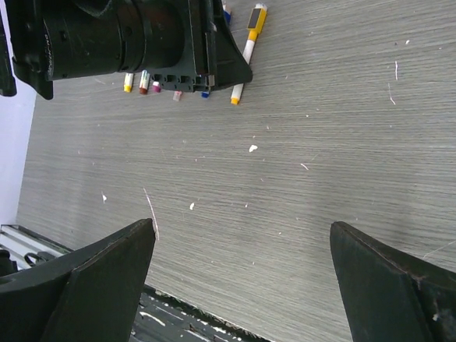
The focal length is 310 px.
The approach depth from the fingertips to the yellow-ended pen @ (259, 15) is about 11 inches.
